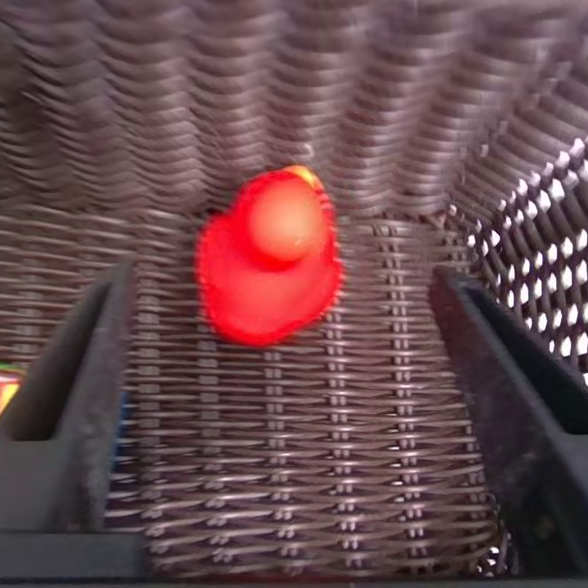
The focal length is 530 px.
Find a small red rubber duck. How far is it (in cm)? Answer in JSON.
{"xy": [269, 262], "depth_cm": 15.7}
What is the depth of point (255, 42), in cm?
12.5
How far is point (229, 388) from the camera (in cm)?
18.6
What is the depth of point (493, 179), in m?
0.175
